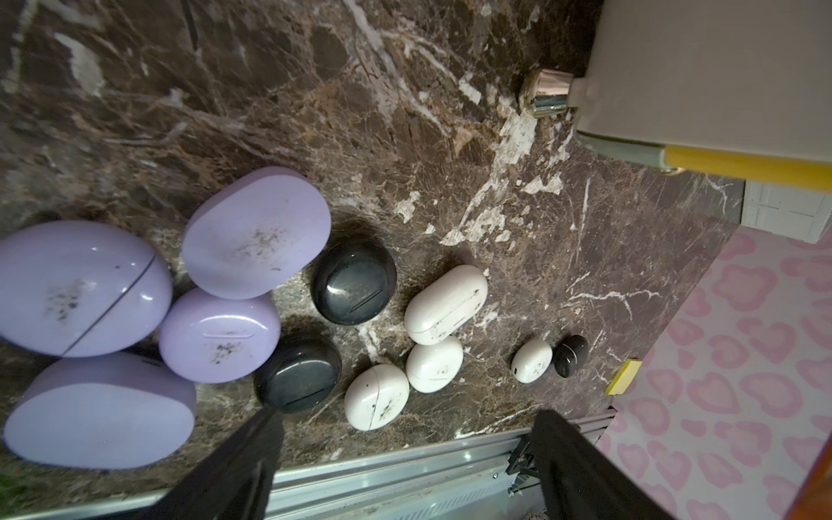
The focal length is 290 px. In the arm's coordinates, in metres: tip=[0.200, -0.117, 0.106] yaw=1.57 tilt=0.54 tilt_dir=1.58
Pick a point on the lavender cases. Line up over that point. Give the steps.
Lavender cases: at (252, 239)
Going straight down, the gripper lands at: (333, 303)
Offset right in the image ≈ -0.030 m
Offset up in the image ≈ 0.043 m
Image right, in the arm's axes = (cos(yaw), sin(yaw)) = (cos(1.57), sin(1.57)) = (0.001, 1.000)
Image up, in the arm's axes = (-sin(yaw), cos(yaw)) = (-1.000, 0.001)
Move = offset right × image right + offset up × image up = -0.030 × (0.001, 1.000) + 0.043 × (-1.000, 0.001) = (-0.043, -0.030) m
Goal = tip + move = (0.200, -0.117) + (-0.043, -0.030) = (0.157, -0.147) m
Distance to move = √((-0.043)² + (-0.030)²) = 0.052 m
Lined up before the move (within 0.02 m)? 0.052 ≥ 0.02, so no
